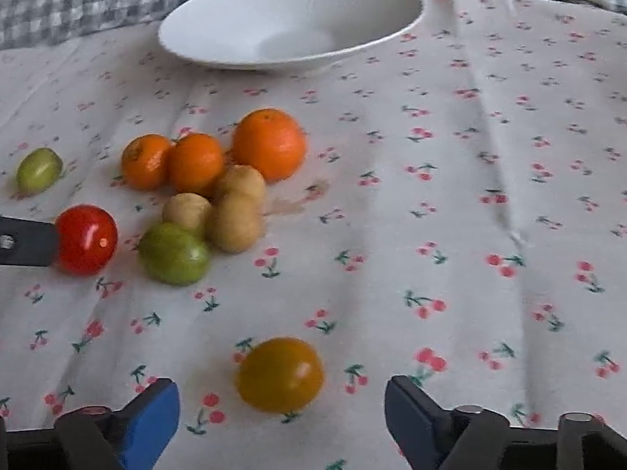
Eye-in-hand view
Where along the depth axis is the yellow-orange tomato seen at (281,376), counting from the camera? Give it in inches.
6.9in.
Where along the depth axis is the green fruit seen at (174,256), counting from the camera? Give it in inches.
8.7in.
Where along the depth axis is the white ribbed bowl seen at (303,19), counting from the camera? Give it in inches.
16.1in.
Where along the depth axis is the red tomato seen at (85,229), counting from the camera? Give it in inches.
9.2in.
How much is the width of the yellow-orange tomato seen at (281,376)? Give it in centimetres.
3.2cm.
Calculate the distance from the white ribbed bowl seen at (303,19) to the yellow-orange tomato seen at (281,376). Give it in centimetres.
35.2cm.
